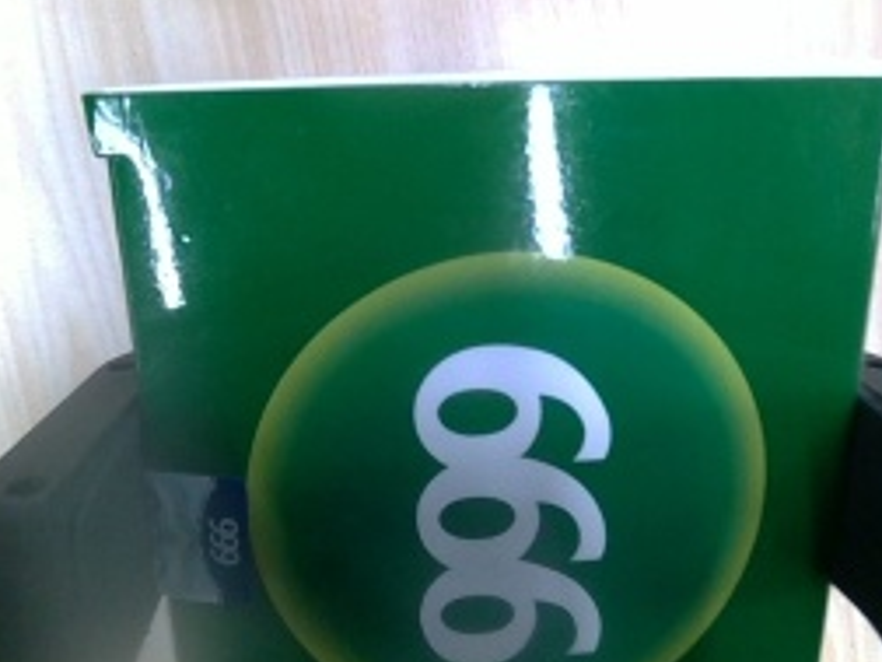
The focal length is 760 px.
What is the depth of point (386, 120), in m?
0.071
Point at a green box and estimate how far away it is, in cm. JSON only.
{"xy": [498, 292], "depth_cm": 7.4}
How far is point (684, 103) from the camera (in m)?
0.070
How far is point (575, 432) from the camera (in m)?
0.077
